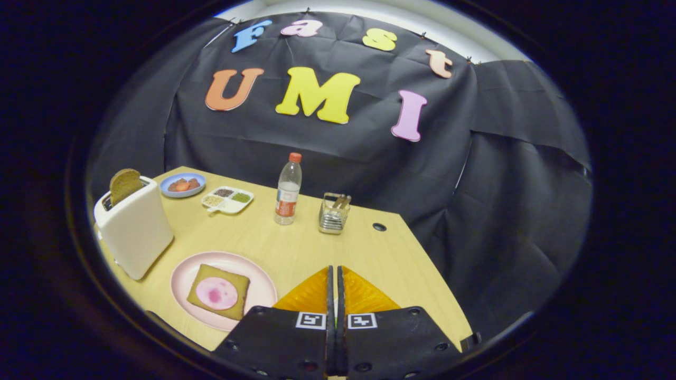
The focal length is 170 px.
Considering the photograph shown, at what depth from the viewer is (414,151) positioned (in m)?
0.807

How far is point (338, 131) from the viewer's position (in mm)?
755

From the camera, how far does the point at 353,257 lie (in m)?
0.417

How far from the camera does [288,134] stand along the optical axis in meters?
0.733

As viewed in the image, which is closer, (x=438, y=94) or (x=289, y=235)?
(x=289, y=235)

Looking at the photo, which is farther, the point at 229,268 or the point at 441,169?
the point at 441,169

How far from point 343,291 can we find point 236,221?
1.509 ft

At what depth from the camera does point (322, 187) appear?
852 mm

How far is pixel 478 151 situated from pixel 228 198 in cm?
120.3

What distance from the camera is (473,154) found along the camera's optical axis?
71.5cm

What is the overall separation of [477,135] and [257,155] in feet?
3.945

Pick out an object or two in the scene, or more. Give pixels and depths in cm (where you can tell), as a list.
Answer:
- white toaster (135, 227)
- wooden table (295, 243): 42.5 cm
- water bottle (287, 190)
- brown bread slice (124, 184)
- wire holder (333, 214)
- pink plate (182, 274)

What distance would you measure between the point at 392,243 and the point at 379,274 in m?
0.169

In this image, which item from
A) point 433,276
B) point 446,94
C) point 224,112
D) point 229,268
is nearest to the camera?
point 229,268

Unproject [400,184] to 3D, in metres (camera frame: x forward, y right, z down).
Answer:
(0.873, 0.305, -0.052)

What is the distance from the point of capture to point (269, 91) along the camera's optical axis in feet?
2.049

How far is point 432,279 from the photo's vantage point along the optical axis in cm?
35.9

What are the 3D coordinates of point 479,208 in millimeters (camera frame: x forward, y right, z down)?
(640, 680, 90)
